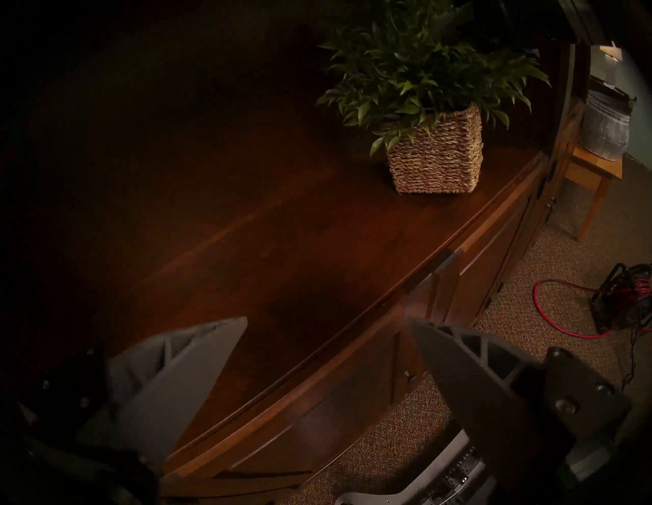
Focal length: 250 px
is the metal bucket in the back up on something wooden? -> Yes, it's sitting on a light wooden stool or small table.
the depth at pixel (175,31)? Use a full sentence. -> From where the picture was taken, pixel (175,31) is about 24.3 cm away.
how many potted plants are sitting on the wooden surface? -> Just one
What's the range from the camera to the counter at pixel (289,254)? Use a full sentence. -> The depth of the counter at pixel (289,254) is 35.4 cm.
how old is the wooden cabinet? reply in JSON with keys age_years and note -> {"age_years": null, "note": "can't tell the cabinet's age from a photo"}
